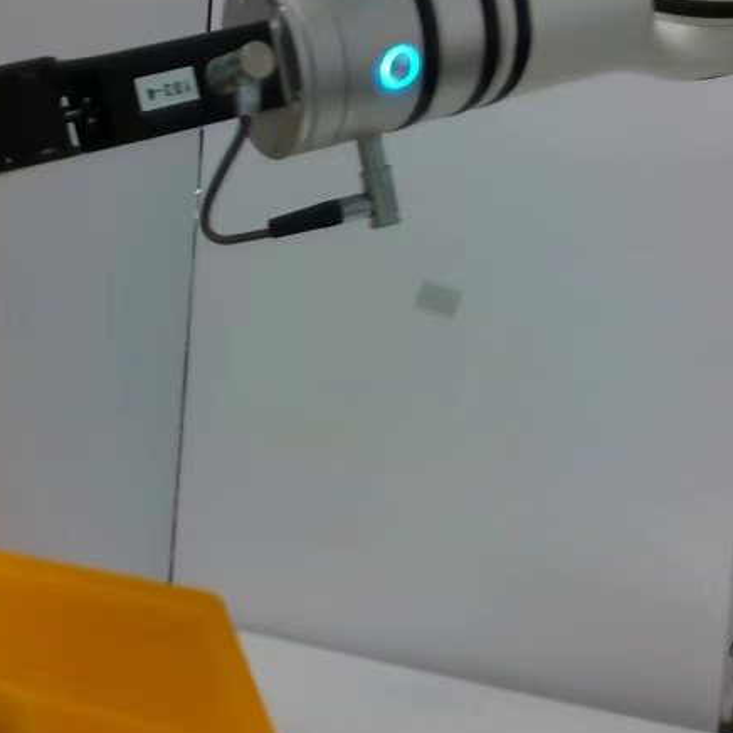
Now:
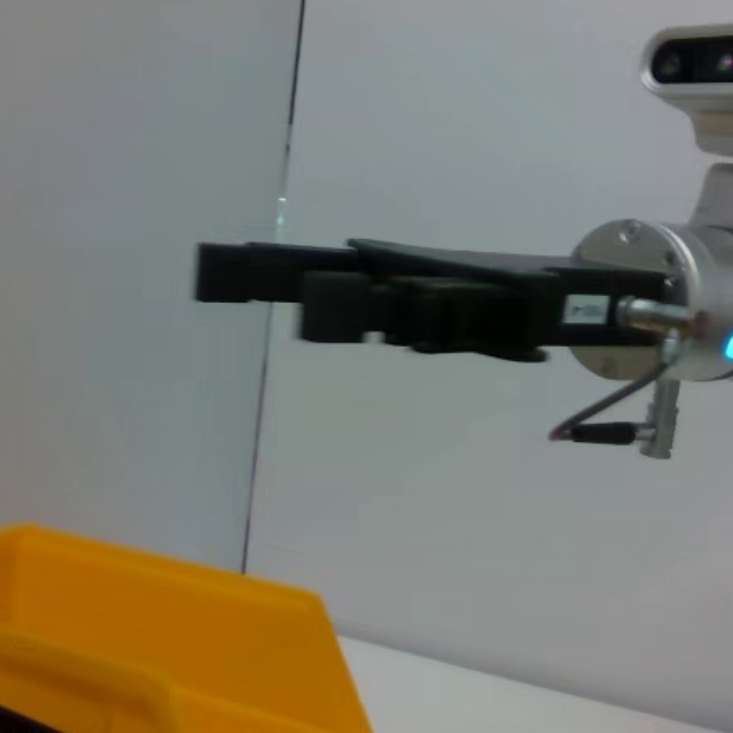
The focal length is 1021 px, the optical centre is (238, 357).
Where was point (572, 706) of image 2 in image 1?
[509, 702]
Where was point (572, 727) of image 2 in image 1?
[508, 723]
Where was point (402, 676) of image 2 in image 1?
[333, 678]
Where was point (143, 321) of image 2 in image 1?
[43, 314]
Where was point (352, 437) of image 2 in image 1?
[276, 431]
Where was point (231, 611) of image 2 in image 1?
[125, 617]
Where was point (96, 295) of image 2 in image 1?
out of view
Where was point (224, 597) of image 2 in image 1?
[117, 603]
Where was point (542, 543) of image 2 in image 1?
[473, 532]
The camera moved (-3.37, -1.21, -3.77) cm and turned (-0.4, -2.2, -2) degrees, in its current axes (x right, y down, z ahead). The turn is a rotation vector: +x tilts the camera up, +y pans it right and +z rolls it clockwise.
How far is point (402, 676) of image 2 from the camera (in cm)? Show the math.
Same point in image 1: (333, 678)
Lens distortion: small
Corrected for the turn = (333, 678) rotated by (0.4, 2.2, 2) degrees = (361, 675)
Parallax in x = 361 - 402 = -41 px
Pixels from centre = 361 - 238 = 123 px
Depth = (focal length * move right - pixels from centre * move ahead) / parallax = (1021 * (-3.37) - 123 * (-3.77)) / (-41) = (-3440.77 - (-463.71)) / (-41) = -2977.06 / (-41) = 72.6 cm
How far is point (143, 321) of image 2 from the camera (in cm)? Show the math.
Same point in image 1: (43, 314)
Lens distortion: small
Corrected for the turn = (43, 314) rotated by (0.4, 2.2, 2) degrees = (85, 301)
Parallax in x = 85 - 143 = -58 px
Pixels from centre = 85 - 238 = -153 px
Depth = (focal length * move right - pixels from centre * move ahead) / parallax = (1021 * (-3.37) - (-153) * (-3.77)) / (-58) = (-3440.77 - 576.81) / (-58) = -4017.58 / (-58) = 69.3 cm
